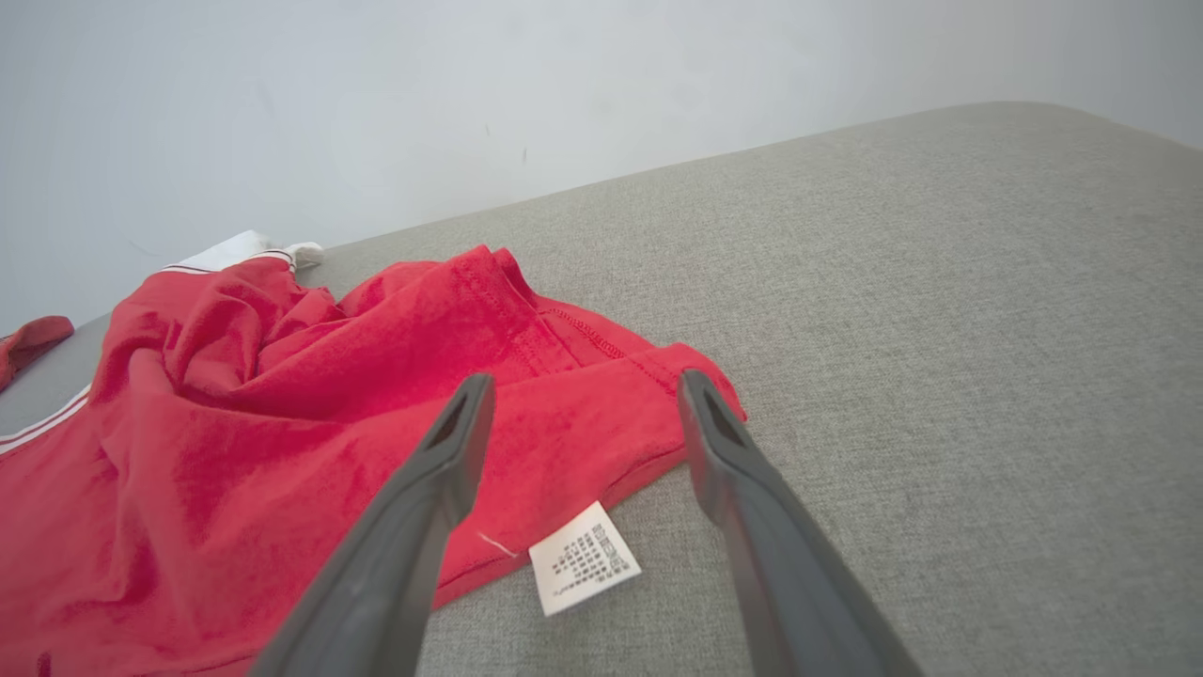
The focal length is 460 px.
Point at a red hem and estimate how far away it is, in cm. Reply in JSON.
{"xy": [602, 423], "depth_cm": 16.5}
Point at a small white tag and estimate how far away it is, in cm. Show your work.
Position in the image: (582, 558)
Opposite edges: (535, 577), (620, 536)
Span in the image = √((620 − 535)² + (577 − 536)²) = 94 px
Actual span ≈ 2.9 cm
Depth = focal length × actual span / span in the image = 460 × 2.9 / 94 = 14.2 cm
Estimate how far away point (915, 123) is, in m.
0.36
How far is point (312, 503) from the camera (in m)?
0.16
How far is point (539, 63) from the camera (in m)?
0.50
